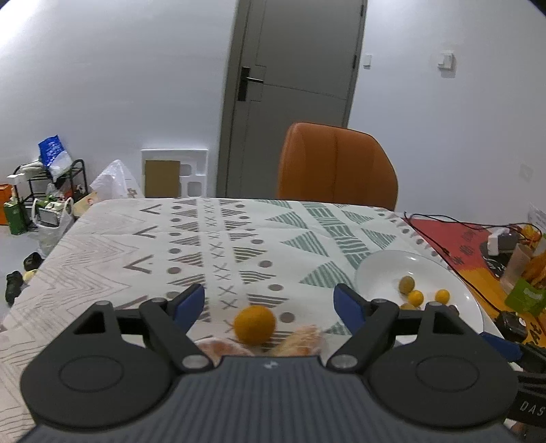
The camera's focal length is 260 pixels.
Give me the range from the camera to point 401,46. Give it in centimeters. I'd say 104.2 cm.
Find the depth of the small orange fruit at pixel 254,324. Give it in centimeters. I'd estimate 23.2 cm.
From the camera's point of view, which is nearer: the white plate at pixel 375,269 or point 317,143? The white plate at pixel 375,269 is closer to the camera.
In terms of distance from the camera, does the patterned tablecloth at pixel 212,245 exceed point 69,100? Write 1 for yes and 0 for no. 0
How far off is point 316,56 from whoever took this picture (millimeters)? 1436 mm from the camera.
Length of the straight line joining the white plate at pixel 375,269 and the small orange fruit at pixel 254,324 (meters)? Approximately 0.204 m.
